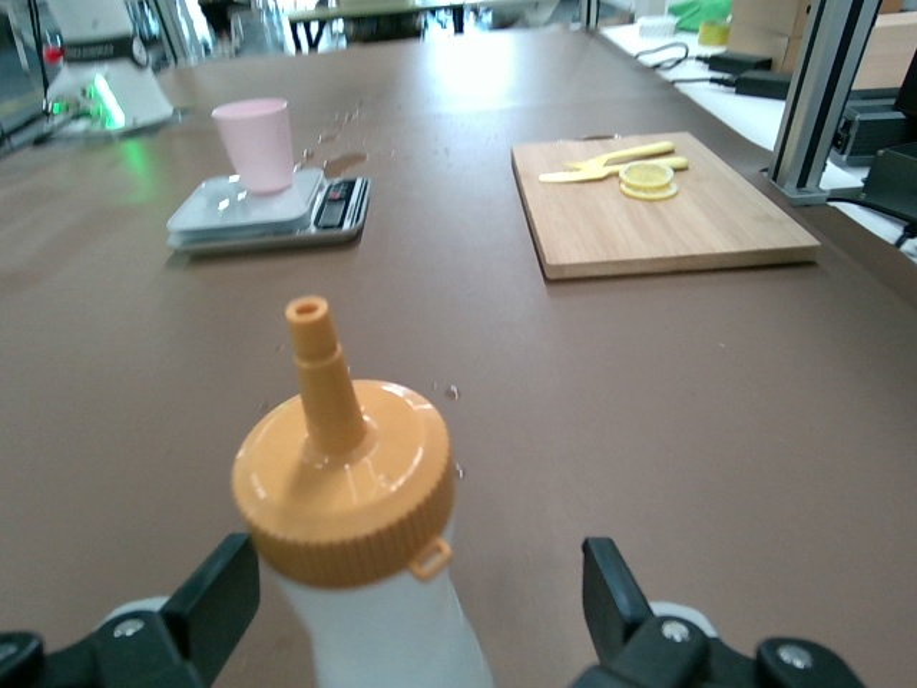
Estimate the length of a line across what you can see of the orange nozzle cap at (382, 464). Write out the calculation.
True size ≈ 5.2 cm
Edges: (260, 423), (453, 488)
Size in pixels = √((453 - 260)² + (488 - 423)²) = 204 px
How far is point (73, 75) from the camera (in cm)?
95.1
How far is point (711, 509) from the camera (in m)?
0.297
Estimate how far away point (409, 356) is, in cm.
42.2
